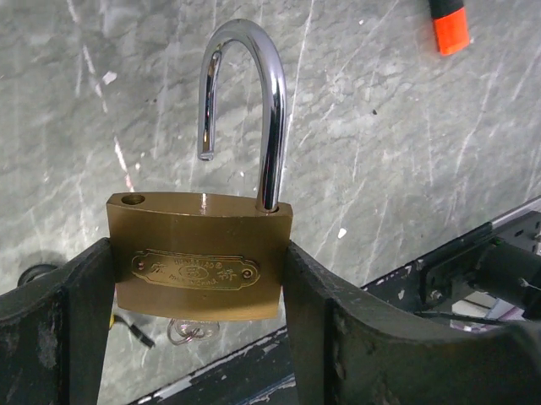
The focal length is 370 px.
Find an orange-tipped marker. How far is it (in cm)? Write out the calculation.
Position in the image: (449, 37)
Endpoints: (435, 28), (467, 22)
Span in the image = sqrt((467 - 435)^2 + (28 - 22)^2) = 33 px
Actual span: about 2.6 cm
Distance = focal length * actual span / span in the image = 370 * 2.6 / 33 = 29.2 cm
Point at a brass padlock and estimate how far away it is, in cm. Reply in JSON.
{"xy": [199, 244], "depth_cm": 12.7}
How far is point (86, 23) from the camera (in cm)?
21.7
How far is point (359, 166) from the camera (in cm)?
33.1
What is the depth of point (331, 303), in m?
0.085
